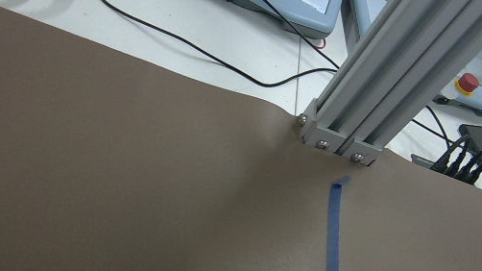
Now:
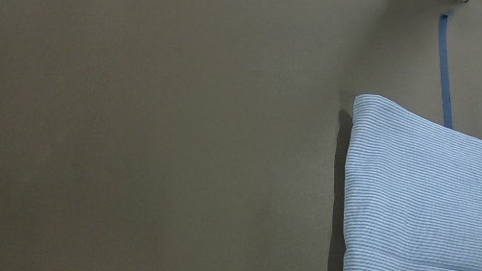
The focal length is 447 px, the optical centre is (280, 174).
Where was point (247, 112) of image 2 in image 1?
out of view
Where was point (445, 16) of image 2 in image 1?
[338, 186]
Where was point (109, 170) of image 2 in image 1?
out of view
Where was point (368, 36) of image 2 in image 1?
[215, 218]
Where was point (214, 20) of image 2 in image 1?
out of view
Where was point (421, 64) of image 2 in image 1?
[296, 259]
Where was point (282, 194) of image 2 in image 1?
out of view
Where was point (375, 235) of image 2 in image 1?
out of view
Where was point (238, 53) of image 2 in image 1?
out of view
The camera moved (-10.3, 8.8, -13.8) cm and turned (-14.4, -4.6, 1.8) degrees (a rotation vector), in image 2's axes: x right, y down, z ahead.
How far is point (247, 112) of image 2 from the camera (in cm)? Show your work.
Match in image 1: out of view, so can't triangulate
Depth by eye ≈ 35.2 cm
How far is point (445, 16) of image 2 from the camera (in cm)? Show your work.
Match in image 1: (338, 186)
Lens distortion: small
With the camera's turn undone = (338, 186) rotated by (14.4, 4.6, -1.8) degrees = (376, 69)
Parallax in x = 376 - 445 = -69 px
Pixels from centre = 376 - 280 = 96 px
Depth = (focal length · move right - pixels from centre · move ahead) / parallax = (447 · (-10.3) - 96 · (-13.8)) / (-69) = (-4604.1 - (-1324.8)) / (-69) = -3279.3 / (-69) = 47.5 cm
